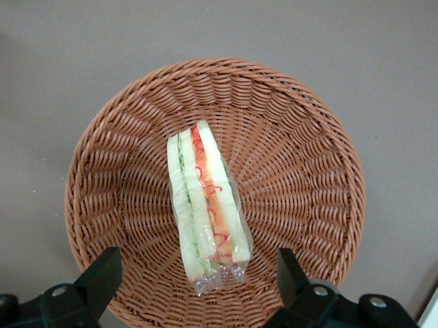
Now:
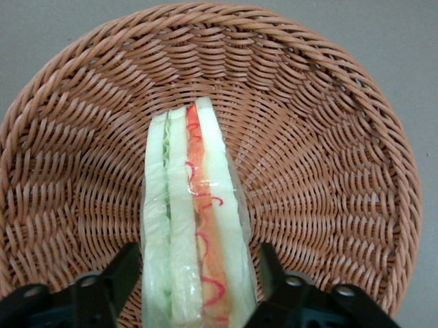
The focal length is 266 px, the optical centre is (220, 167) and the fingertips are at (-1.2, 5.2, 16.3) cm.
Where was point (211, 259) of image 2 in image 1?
[218, 222]
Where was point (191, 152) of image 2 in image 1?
[198, 159]
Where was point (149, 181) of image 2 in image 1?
[173, 182]
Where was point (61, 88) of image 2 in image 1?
[107, 129]
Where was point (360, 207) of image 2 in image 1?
[325, 182]
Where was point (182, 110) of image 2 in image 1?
[188, 131]
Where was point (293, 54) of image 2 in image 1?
[258, 84]
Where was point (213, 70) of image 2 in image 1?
[206, 99]
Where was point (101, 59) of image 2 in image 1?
[131, 106]
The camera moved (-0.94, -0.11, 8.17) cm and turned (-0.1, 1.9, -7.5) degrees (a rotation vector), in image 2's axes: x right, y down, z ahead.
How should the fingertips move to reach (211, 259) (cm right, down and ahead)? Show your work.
In image 1: (218, 222)
Lens distortion: small
Without the rotation = (218, 222) rotated by (0.1, -1.9, 7.5) degrees = (202, 220)
Parallax in y = 220 − 259 = -39 px
Pixels from centre = 220 − 167 = 53 px
Depth = (focal length × move down − pixels from centre × move ahead) / parallax = (266 × (-0.11) − 53 × 8.17) / (-39) = (-29.26 − 433.01) / (-39) = -462.27 / (-39) = 11.9 cm
Right of the camera = (x − centre x) × depth / focal length = (211 − 220) × 11.9 / 266 = -0.4 cm
Down from the camera = (y − centre y) × depth / focal length = (259 − 167) × 11.9 / 266 = 4.1 cm
From the fingertips = (right, down, depth) − fingertips = (-0.4, 4.1, 11.9) − (-1.2, 5.2, 16.3) = (0.8, -1.1, -4.4) cm
Would the fingertips close on that exact spot? no
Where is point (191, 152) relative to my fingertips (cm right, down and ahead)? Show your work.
In image 1: (198, 159)
Lens distortion: small
Without the rotation = (198, 159) rotated by (0.1, -1.9, 7.5) degrees = (190, 155)
Parallax in y = 155 − 152 = 3 px, too small to triangulate
Estimated depth ≈ 15.7 cm
Right of the camera = (x − centre x) × depth / focal length = (191 − 220) × 15.7 / 266 = -1.7 cm
Down from the camera = (y − centre y) × depth / focal length = (152 − 167) × 15.7 / 266 = -0.9 cm
From the fingertips = (right, down, depth) − fingertips = (-1.7, -0.9, 15.7) − (-1.2, 5.2, 16.3) = (-0.5, -6.1, -0.6) cm
Would the fingertips close on that exact spot? no
